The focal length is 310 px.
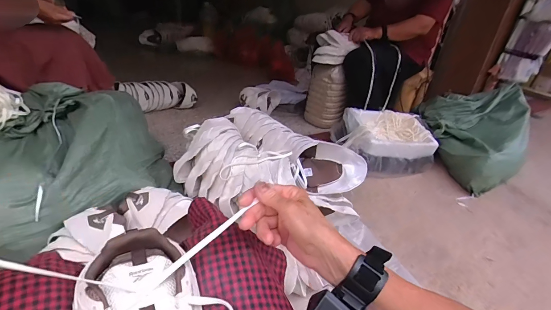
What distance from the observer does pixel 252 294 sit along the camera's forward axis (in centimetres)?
37.1

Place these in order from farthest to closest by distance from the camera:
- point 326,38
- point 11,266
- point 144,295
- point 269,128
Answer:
1. point 326,38
2. point 269,128
3. point 144,295
4. point 11,266

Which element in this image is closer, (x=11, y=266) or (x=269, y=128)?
(x=11, y=266)

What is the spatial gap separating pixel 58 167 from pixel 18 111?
22.0cm

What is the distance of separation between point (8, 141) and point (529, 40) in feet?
6.285

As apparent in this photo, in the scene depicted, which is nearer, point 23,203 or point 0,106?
point 23,203

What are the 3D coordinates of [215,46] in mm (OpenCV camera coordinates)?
(-457, -830, 2376)

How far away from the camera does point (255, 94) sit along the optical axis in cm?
153.8

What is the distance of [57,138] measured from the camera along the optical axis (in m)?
0.771

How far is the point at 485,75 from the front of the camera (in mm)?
1562

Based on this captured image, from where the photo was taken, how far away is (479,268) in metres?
1.031

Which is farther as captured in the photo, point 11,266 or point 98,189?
point 98,189

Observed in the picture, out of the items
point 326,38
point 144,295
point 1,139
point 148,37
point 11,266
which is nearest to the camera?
point 11,266

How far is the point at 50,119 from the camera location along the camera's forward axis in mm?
793

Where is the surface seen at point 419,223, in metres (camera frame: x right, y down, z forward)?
(0.505, 0.242, 1.096)

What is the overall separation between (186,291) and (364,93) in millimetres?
1241

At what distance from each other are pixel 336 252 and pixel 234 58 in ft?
7.156

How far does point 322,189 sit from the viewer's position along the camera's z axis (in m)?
0.948

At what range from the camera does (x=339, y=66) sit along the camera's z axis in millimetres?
1396

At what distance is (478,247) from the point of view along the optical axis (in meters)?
1.081

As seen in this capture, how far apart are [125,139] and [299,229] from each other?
0.680 metres

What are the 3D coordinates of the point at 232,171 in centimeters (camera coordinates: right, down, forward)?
(-11.3, 4.3, 81.2)

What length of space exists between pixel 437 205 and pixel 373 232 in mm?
292
